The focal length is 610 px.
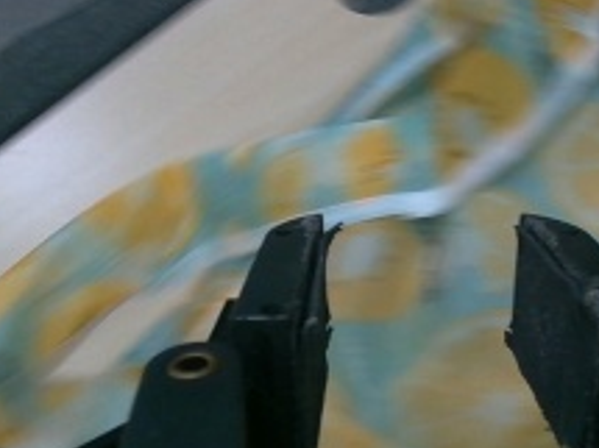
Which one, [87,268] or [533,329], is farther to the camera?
[87,268]

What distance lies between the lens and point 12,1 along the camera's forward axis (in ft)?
5.38

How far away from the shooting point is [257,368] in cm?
7.5

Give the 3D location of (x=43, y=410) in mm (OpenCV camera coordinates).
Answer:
(-108, 80, 272)

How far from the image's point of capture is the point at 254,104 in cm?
33.7

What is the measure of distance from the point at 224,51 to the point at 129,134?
0.07 m

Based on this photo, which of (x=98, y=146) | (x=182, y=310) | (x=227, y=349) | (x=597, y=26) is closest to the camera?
(x=227, y=349)

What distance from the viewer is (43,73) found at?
1467mm

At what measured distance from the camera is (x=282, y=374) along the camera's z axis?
75 millimetres

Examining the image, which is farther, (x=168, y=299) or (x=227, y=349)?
(x=168, y=299)

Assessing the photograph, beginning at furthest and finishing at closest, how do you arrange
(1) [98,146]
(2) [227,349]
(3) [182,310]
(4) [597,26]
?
1. (1) [98,146]
2. (3) [182,310]
3. (4) [597,26]
4. (2) [227,349]

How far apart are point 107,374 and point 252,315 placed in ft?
0.72

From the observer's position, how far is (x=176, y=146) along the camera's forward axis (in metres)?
0.34

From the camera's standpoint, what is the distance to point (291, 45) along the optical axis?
354 mm

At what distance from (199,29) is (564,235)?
12.78 inches

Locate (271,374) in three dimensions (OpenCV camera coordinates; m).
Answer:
(-0.003, 0.018, 0.075)

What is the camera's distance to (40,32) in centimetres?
155.0

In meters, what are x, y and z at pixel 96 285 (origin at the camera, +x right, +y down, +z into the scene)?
(-0.092, 0.028, 0.290)

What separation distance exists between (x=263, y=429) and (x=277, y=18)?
328 millimetres

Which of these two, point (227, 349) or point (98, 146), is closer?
point (227, 349)

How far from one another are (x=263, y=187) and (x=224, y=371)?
0.20 m

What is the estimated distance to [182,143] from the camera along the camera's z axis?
33.5 cm

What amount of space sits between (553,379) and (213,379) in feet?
0.16
